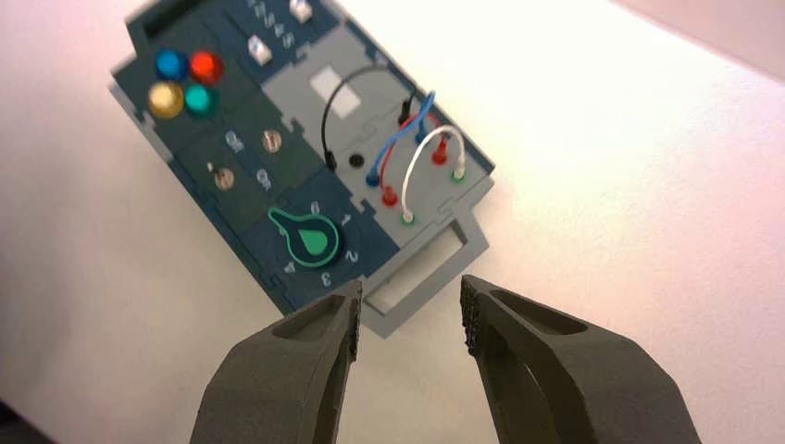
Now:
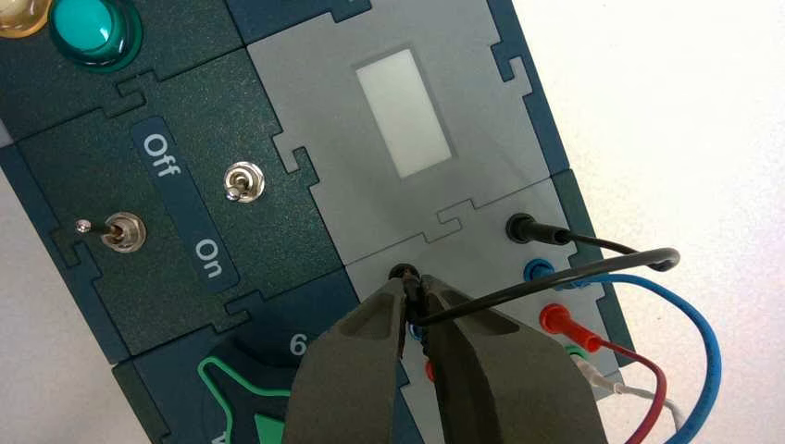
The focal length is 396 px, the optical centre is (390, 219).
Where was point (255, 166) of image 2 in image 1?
[275, 130]
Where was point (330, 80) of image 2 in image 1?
[298, 88]
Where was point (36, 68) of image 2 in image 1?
[179, 124]
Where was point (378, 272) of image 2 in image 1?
[343, 163]
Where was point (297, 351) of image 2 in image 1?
[315, 210]
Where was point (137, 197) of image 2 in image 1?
[227, 162]
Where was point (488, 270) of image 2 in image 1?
[396, 145]
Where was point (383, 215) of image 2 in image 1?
[338, 136]
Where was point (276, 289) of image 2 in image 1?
[297, 184]
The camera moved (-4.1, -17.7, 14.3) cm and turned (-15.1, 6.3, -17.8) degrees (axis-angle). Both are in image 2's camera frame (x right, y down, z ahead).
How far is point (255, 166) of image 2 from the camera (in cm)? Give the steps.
Same point in image 1: (275, 130)
Lens distortion: small
With the camera's turn undone = (275, 130) rotated by (15.1, -6.3, 17.8) degrees = (266, -39)
Shift in y = -39 - 166 = -205 px
Pixels from centre = -39 - 219 = -258 px
Depth = (focal length × move down - pixels from centre × move ahead) / shift = (396 × (-17.7) - (-258) × 14.3) / (-205) = (-7009.2 - (-3689.4)) / (-205) = -3319.8 / (-205) = 16.2 cm
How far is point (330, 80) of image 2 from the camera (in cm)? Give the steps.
Same point in image 1: (298, 88)
Lens distortion: small
With the camera's turn undone = (298, 88) rotated by (15.1, -6.3, 17.8) degrees = (305, -82)
Shift in y = -82 - 80 = -162 px
Pixels from centre = -82 - 219 = -301 px
Depth = (focal length × move down - pixels from centre × move ahead) / shift = (396 × (-17.7) - (-301) × 14.3) / (-162) = (-7009.2 - (-4304.3)) / (-162) = -2704.9 / (-162) = 16.7 cm
